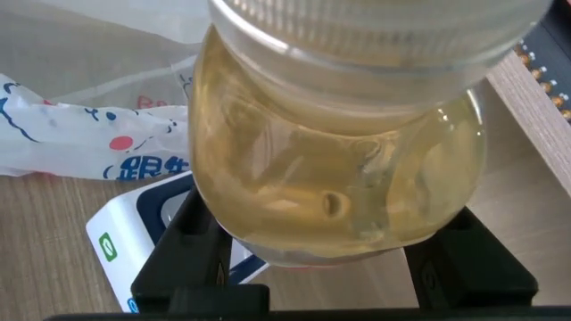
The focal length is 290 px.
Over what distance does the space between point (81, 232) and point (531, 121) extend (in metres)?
0.379

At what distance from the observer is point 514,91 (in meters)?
0.260

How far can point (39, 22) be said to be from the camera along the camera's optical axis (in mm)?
230

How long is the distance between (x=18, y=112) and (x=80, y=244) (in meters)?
0.102

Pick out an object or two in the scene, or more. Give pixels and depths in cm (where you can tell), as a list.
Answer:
- scanner (134, 236): 17.6 cm
- bottle (339, 151)

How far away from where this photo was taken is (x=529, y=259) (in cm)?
34.3

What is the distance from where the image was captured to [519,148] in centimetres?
31.7

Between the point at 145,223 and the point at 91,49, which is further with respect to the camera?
the point at 91,49

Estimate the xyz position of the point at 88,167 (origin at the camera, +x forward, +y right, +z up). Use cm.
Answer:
(19.5, -13.2, -0.6)

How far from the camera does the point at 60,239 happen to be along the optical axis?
193 millimetres

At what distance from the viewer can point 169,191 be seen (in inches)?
7.66

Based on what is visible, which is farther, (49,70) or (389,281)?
(389,281)

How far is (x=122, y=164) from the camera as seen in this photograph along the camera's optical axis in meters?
0.209

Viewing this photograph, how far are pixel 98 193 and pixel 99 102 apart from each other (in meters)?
0.087

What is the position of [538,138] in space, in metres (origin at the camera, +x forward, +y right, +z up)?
(0.254, 0.228, 0.017)

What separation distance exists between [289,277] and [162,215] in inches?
6.68

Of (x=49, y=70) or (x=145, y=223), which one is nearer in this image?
(x=145, y=223)

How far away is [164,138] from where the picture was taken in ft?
0.684
